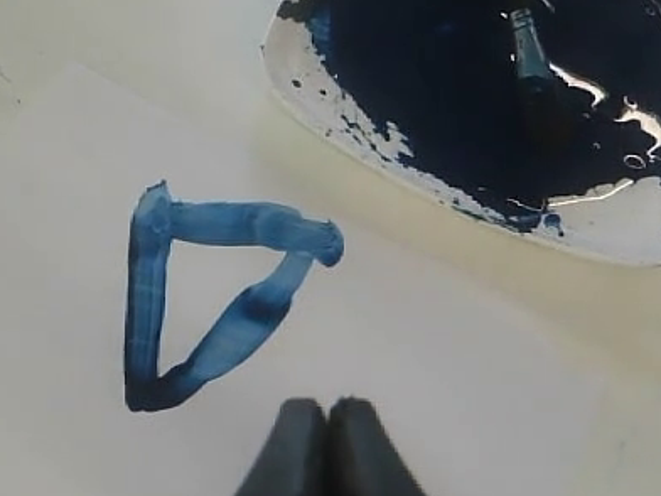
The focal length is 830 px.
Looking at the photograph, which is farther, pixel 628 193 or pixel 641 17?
pixel 641 17

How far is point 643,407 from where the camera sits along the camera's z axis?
37.4 cm

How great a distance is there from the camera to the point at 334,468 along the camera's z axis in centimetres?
9.5

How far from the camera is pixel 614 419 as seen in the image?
0.370 meters

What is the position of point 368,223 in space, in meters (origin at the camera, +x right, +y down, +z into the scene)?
(0.018, -0.012, 0.399)

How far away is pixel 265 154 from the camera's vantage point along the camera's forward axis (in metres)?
0.409

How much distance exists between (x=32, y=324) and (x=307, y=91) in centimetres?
17.2

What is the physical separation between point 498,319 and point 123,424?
0.565ft

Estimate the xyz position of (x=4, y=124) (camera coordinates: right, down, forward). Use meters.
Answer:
(-0.157, -0.059, 0.397)

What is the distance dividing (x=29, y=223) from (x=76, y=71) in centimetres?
9.0

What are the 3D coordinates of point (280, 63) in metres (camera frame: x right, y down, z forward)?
(-0.025, -0.093, 0.416)

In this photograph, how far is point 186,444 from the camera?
0.338 m

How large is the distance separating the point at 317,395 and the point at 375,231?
86 mm

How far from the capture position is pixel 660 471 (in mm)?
362

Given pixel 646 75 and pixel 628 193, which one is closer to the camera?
pixel 628 193

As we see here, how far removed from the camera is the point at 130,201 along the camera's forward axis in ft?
1.266

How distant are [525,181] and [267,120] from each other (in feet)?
0.434

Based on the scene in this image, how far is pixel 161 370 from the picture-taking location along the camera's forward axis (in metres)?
0.350

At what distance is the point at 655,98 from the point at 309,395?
24.9 cm

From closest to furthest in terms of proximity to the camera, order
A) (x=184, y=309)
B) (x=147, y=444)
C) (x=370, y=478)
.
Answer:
(x=370, y=478)
(x=147, y=444)
(x=184, y=309)

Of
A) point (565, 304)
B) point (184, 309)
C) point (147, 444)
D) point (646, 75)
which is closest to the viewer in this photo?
point (147, 444)

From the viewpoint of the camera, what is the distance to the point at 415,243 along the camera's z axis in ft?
1.303

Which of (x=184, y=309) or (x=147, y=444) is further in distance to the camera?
(x=184, y=309)
